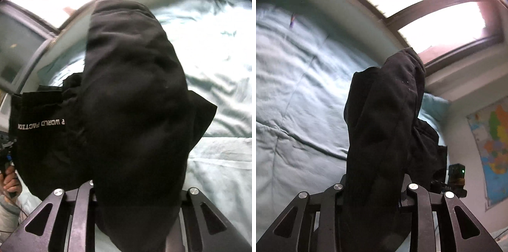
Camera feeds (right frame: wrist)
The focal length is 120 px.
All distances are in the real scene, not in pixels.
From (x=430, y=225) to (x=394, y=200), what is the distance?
0.100 ft

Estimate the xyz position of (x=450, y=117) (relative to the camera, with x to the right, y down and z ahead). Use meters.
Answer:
(0.656, -0.089, 1.021)

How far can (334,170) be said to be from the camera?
0.903 feet

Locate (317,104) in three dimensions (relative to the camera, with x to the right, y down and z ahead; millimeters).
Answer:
(-185, -65, 305)

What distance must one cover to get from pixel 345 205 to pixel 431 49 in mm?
1256

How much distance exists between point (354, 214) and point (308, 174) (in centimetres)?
21.9

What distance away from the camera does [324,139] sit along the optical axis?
28.9cm

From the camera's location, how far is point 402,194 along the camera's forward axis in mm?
72

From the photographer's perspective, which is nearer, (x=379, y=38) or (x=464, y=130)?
(x=379, y=38)

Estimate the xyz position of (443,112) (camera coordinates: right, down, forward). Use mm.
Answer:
(532, -118, 941)

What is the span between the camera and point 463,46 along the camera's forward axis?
71.8 cm

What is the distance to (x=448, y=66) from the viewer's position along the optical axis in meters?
0.899

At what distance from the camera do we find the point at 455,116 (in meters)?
0.986

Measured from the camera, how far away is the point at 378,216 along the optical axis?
0.197 feet

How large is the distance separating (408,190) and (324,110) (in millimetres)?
324

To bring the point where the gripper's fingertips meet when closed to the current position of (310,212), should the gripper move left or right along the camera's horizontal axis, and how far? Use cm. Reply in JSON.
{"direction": "left", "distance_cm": 3.9}

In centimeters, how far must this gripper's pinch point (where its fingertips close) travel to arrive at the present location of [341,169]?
21.0

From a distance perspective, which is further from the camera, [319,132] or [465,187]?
[465,187]

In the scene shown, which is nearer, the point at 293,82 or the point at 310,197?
the point at 310,197

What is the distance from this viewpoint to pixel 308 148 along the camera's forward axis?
0.241 m

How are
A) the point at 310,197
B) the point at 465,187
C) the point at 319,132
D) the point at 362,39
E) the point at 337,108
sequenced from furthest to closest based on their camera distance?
the point at 465,187
the point at 362,39
the point at 337,108
the point at 319,132
the point at 310,197

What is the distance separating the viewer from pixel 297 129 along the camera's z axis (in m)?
0.231

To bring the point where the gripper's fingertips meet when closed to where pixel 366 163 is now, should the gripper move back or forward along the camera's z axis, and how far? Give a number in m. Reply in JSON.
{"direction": "back", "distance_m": 0.057}

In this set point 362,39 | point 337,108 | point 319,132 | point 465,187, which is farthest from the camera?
point 465,187

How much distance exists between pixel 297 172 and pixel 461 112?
4.056 feet

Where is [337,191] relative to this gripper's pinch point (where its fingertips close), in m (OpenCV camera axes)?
(-0.024, 0.003, -0.062)

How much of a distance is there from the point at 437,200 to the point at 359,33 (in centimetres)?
75.8
